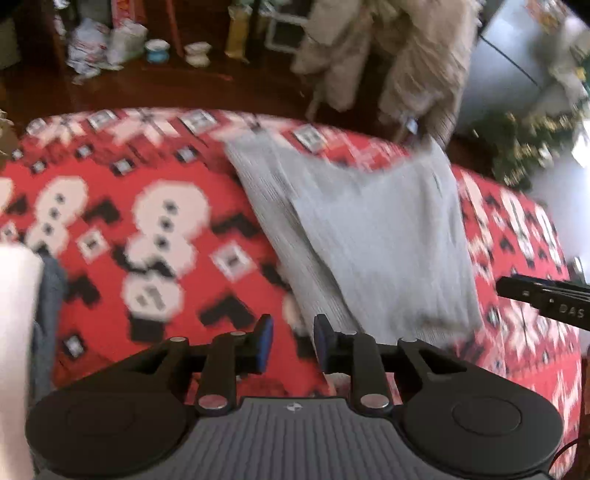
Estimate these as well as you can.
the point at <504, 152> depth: 97.4 centimetres
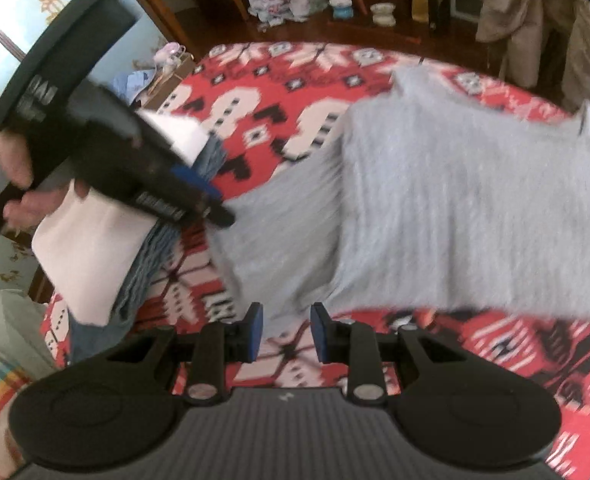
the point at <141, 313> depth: 23.8 centimetres
